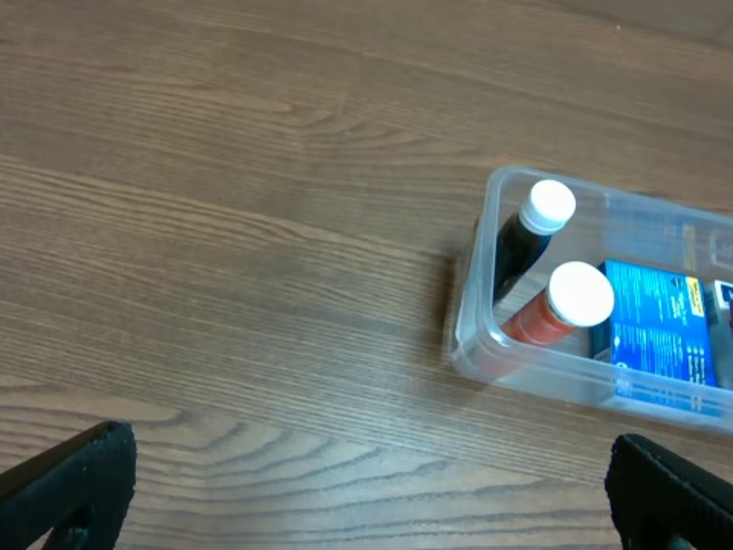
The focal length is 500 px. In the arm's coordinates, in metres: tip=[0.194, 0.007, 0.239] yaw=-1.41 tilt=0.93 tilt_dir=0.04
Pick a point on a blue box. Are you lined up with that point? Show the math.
Blue box: at (651, 338)
Spot straight below the gripper: (300, 499)
Offset right in the image ~ 0.251 m
Offset up in the image ~ 0.113 m
Image right, in the arm's axes = (cos(yaw), sin(yaw)) = (cos(-1.41), sin(-1.41)) = (0.160, -0.987)
Image up, in the arm's axes = (-sin(yaw), cos(yaw)) = (0.987, 0.160)
Move = offset right * image right + offset up * image up = 0.251 * (0.160, -0.987) + 0.113 * (0.987, 0.160) = (0.152, -0.230) m
Goal = tip + move = (0.194, 0.007) + (0.152, -0.230) = (0.346, -0.223) m
Length of the move = sqrt(0.152**2 + (-0.230)**2) = 0.276 m
Lined up (within 0.02 m)? 0.276 >= 0.02, so no
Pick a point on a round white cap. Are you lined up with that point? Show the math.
Round white cap: at (548, 205)
Spot straight below the gripper: (300, 499)
Offset right in the image ~ 0.134 m
Offset up in the image ~ 0.163 m
Image right, in the arm's axes = (cos(yaw), sin(yaw)) = (cos(-1.41), sin(-1.41)) = (0.160, -0.987)
Image up, in the arm's axes = (-sin(yaw), cos(yaw)) = (0.987, 0.160)
Move = offset right * image right + offset up * image up = 0.134 * (0.160, -0.987) + 0.163 * (0.987, 0.160) = (0.182, -0.106) m
Goal = tip + move = (0.194, 0.007) + (0.182, -0.106) = (0.376, -0.099) m
Length of the move = sqrt(0.182**2 + (-0.106)**2) = 0.211 m
Lined up (within 0.02 m)? 0.211 >= 0.02, so no
